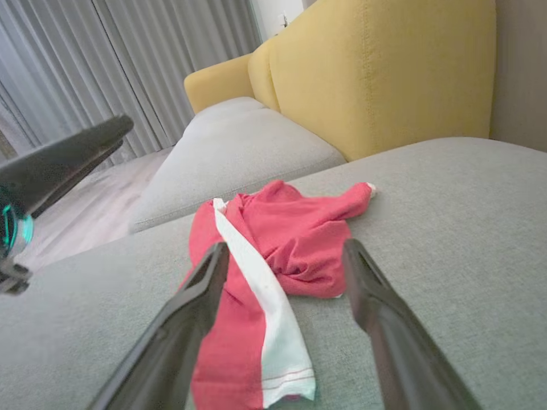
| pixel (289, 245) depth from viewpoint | 233 mm. |
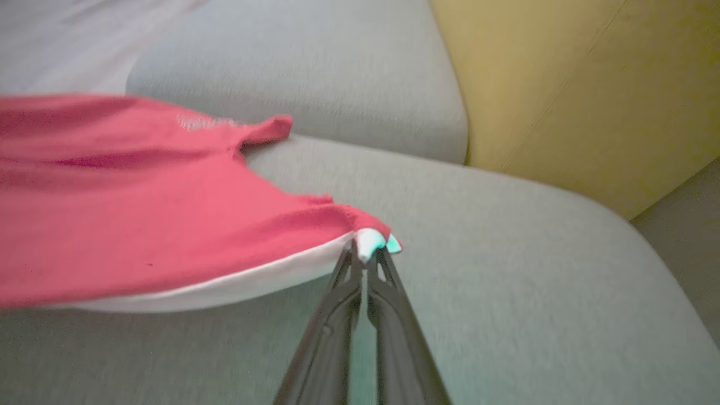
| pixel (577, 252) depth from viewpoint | 270 mm. |
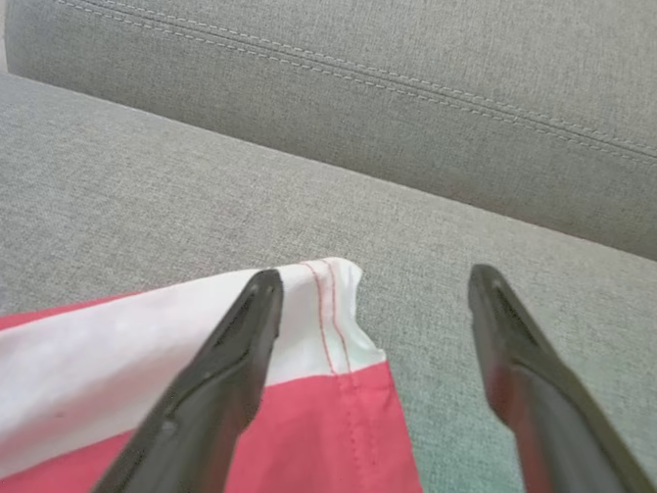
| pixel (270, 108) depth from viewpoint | 314 mm. |
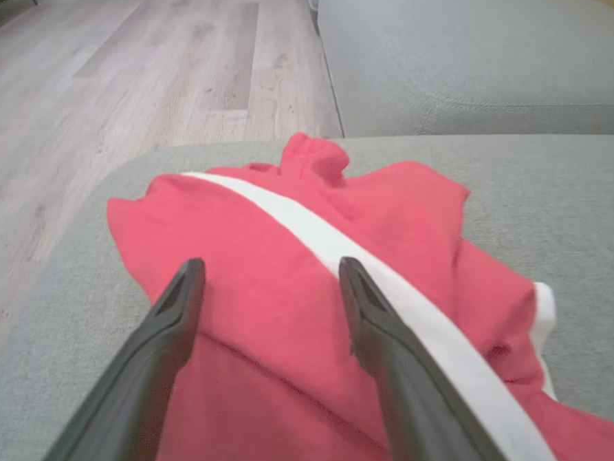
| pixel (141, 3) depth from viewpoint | 1909 mm. |
